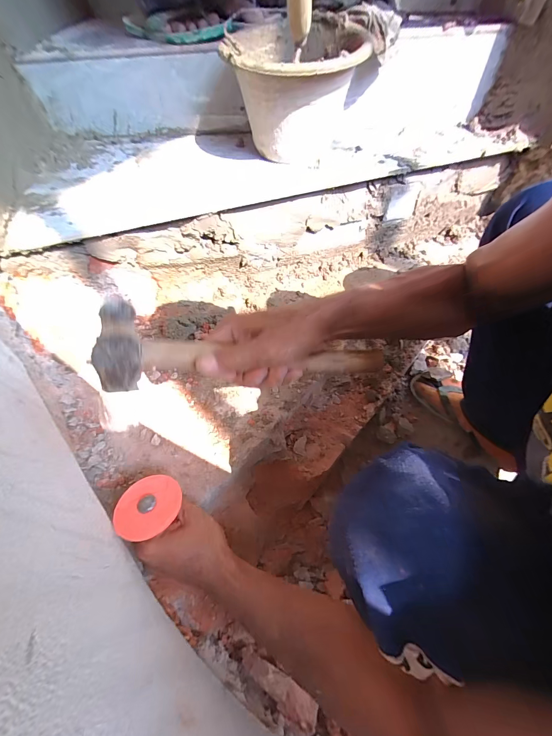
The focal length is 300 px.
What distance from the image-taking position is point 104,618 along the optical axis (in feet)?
0.731

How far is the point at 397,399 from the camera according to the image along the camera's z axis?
0.699m

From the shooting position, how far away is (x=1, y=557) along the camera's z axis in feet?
0.562

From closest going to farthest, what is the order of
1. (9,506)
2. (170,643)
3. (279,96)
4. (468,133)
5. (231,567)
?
(9,506) < (170,643) < (231,567) < (279,96) < (468,133)

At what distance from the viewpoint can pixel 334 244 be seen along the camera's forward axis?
675mm

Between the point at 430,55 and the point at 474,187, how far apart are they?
0.265 m

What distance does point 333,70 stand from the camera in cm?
45.4

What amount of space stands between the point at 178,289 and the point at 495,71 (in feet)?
2.524

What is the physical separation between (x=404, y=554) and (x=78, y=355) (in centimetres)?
63.0

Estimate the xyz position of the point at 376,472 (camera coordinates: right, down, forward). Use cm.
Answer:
(7.6, 7.9, 22.9)

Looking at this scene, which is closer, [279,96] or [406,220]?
[279,96]

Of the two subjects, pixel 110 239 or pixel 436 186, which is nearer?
pixel 110 239

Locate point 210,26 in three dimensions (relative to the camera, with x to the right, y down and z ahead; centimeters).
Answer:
(-12.9, -67.2, 56.6)

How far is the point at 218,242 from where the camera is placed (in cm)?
58.7

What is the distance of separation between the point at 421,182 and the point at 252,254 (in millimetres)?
378

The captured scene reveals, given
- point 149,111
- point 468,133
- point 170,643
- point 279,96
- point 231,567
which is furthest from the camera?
point 149,111

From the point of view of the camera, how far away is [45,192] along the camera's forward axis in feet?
1.887

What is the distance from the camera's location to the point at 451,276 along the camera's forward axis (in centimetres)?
35.8

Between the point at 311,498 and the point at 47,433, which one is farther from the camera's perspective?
the point at 311,498

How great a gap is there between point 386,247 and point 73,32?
34.59 inches

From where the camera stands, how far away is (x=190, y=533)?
0.356 m

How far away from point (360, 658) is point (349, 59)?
75.6cm

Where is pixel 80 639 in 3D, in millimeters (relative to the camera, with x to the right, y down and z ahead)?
(-120, 165, 183)
